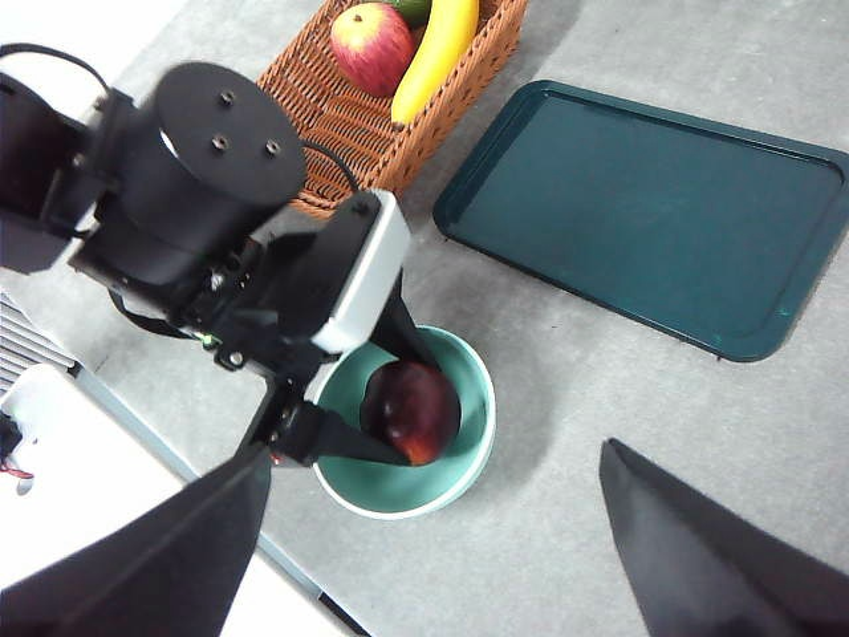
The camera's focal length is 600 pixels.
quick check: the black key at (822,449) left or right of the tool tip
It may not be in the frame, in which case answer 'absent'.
absent
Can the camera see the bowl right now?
Yep.
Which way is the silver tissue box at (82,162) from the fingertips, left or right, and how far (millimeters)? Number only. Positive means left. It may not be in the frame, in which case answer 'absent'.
absent
